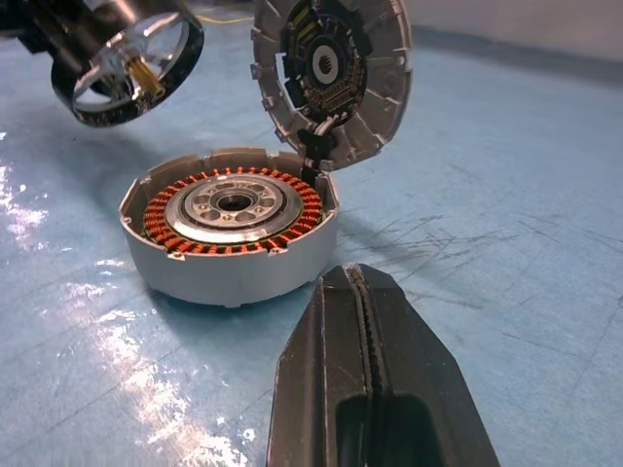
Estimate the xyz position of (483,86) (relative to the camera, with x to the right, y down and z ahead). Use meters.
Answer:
(0.183, -0.155, 0.395)

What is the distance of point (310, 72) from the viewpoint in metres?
0.18

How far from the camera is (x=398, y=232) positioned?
8.07 inches

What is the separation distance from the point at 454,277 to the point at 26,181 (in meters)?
0.26

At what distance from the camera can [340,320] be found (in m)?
0.07

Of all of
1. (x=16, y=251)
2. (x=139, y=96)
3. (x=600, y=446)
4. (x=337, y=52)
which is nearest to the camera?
(x=600, y=446)

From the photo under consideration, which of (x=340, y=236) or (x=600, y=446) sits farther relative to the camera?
(x=340, y=236)

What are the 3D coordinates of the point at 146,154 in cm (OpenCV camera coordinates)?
(-11.4, -5.8, 27.6)

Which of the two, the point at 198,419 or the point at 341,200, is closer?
the point at 198,419

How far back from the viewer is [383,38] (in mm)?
143

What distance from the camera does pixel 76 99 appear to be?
0.678 ft

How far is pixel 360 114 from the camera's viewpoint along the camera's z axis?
0.539ft

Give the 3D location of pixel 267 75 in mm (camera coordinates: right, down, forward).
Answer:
(-20, -82, 198)

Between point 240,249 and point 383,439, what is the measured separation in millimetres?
99

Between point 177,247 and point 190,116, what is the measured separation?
0.712ft

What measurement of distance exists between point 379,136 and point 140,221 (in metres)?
0.11

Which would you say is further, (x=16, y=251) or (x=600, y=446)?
(x=16, y=251)

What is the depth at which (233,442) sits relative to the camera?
0.391ft

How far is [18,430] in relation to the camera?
121mm

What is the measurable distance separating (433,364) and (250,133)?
26.6 centimetres

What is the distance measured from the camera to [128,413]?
12.6cm

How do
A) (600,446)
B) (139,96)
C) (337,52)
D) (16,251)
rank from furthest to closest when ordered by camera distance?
(139,96) > (16,251) > (337,52) > (600,446)

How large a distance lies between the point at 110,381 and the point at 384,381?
0.11 meters
